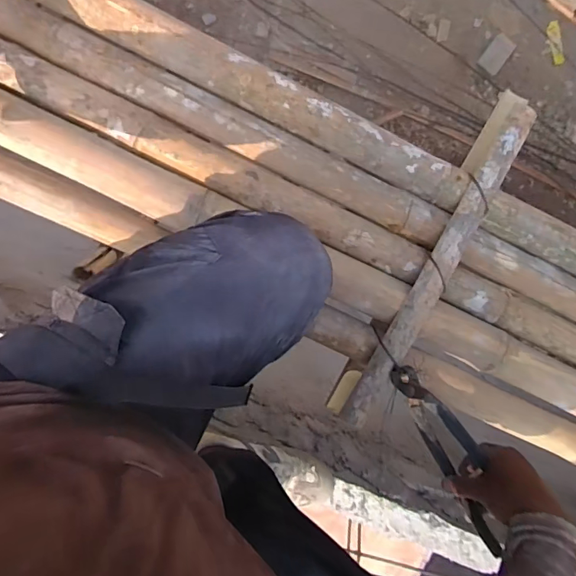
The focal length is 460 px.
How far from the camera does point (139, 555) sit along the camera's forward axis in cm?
19.8

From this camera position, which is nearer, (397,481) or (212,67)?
(212,67)

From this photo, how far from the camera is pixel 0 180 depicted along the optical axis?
57.0 cm

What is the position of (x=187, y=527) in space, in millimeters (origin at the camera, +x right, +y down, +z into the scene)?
(-54, 128, 246)

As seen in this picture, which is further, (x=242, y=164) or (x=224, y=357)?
(x=242, y=164)

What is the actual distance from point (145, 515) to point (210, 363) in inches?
9.09

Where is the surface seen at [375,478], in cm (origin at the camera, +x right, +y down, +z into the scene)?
(16.5, 35.7, 86.4)

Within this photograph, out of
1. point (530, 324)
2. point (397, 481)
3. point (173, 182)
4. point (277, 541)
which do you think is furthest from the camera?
point (397, 481)

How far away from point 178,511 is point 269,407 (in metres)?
0.658

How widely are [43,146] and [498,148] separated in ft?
1.894

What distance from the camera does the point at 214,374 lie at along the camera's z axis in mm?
458

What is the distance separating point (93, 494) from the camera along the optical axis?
0.701 feet

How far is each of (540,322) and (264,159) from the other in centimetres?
44.9

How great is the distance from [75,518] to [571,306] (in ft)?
2.224

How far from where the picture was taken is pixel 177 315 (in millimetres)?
433

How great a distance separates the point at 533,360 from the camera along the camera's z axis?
65.6 centimetres

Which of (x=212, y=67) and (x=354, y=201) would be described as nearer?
(x=212, y=67)

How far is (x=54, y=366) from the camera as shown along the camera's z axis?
426 mm

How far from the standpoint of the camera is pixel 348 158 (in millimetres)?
613

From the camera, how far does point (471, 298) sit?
0.647 m

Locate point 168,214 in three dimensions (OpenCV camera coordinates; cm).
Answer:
(-15.1, -9.3, 58.2)

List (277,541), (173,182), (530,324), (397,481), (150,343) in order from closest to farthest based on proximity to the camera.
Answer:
1. (150,343)
2. (277,541)
3. (173,182)
4. (530,324)
5. (397,481)

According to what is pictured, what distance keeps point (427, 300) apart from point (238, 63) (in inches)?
15.21
